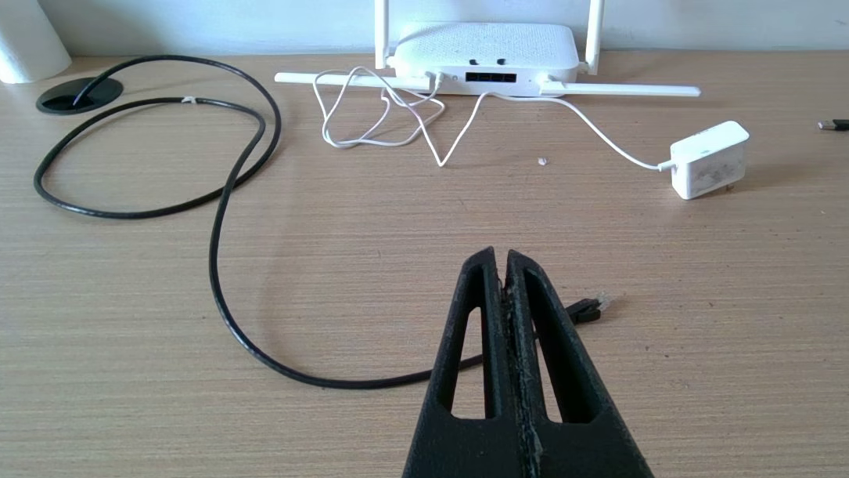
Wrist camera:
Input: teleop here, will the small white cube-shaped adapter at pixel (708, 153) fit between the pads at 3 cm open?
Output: No.
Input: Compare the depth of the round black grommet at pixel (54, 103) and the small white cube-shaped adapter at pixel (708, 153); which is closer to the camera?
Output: small white cube-shaped adapter
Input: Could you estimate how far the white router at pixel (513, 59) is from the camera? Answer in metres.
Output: 0.561
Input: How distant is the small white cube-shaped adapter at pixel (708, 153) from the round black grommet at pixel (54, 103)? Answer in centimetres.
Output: 68.8
